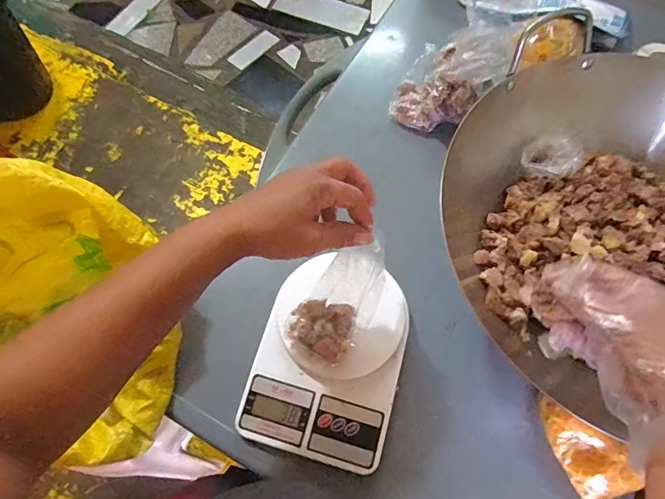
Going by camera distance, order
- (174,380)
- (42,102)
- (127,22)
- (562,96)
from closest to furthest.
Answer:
1. (174,380)
2. (562,96)
3. (42,102)
4. (127,22)

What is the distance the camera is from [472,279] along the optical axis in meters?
0.472

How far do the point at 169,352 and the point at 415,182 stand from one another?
37.0 centimetres

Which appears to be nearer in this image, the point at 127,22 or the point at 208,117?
the point at 208,117

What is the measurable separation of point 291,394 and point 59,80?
1.805m

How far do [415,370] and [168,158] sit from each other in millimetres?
1388

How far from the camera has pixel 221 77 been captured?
5.963ft

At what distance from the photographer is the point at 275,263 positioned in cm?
53.9

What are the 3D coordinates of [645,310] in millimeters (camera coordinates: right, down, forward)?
(235, 45, 329)

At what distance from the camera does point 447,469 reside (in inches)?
17.95

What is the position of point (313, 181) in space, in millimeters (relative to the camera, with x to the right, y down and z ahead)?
(-14, -52, 332)

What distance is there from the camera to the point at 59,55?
1.785m

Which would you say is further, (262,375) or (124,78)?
(124,78)

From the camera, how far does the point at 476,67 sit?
0.566 meters

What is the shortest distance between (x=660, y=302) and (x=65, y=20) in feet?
8.165

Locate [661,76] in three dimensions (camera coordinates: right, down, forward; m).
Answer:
(0.371, -0.196, 0.495)

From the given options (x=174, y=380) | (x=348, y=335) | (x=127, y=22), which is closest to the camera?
(x=348, y=335)

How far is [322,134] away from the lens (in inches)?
24.32

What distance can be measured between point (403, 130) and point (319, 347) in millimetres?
340

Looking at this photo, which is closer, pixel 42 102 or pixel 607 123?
pixel 607 123

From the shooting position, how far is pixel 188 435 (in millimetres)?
853

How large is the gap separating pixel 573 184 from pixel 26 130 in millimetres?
1835

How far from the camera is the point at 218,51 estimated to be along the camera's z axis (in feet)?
6.019
